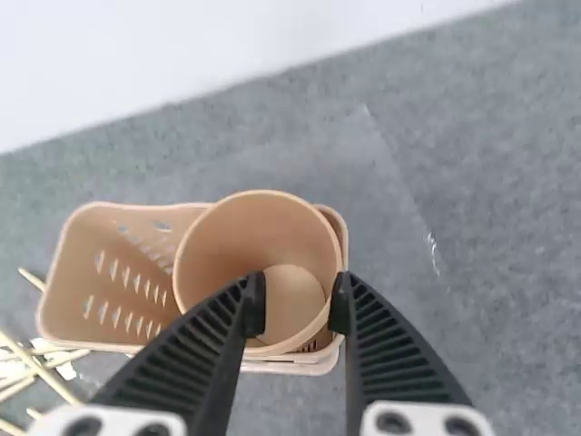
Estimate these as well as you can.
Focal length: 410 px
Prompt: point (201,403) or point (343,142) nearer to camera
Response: Point (201,403)

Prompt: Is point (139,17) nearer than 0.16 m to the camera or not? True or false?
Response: False

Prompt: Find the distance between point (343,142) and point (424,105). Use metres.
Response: Roughly 0.097 m

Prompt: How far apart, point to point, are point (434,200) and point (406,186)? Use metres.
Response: Roughly 0.029 m

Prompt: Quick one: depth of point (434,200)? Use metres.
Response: Roughly 0.385 m

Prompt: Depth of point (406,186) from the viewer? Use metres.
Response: Roughly 0.394 m

